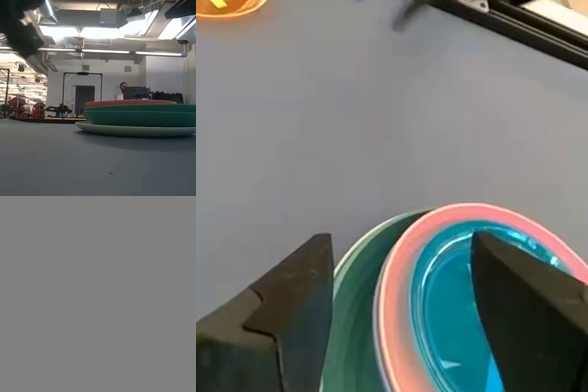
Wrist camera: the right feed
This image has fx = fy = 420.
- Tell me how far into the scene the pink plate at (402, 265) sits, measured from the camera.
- Somewhere near 264 millimetres.
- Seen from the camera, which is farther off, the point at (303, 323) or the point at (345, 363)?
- The point at (345, 363).
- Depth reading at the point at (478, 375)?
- Looks like 265 millimetres.
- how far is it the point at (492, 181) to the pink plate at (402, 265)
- Roughly 197 millimetres in a straight line.
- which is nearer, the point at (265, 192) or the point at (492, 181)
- It looks like the point at (265, 192) is nearer.
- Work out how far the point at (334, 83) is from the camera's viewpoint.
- Looks like 411 millimetres.
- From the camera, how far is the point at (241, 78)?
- 366 millimetres from the camera.
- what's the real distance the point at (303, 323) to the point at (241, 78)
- I'd say 344 millimetres.
